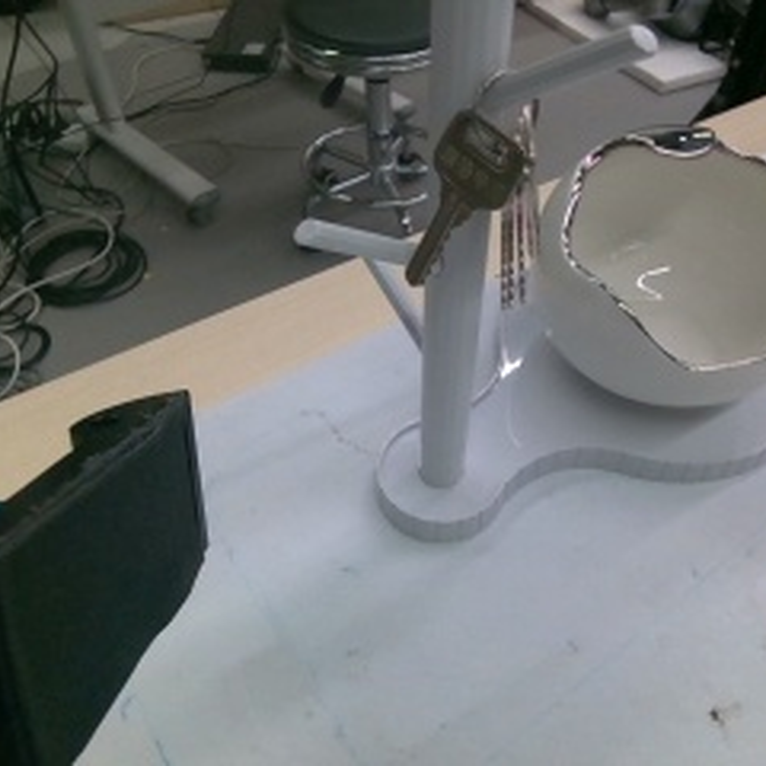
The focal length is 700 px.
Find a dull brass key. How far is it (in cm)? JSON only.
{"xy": [470, 180], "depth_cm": 18.2}
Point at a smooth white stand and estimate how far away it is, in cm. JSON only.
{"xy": [458, 288], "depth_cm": 22.4}
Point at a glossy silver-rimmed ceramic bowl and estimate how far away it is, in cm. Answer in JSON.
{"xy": [681, 272], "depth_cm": 36.7}
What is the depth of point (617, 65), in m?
0.15
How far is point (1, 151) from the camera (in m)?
1.33
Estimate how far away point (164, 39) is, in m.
2.08
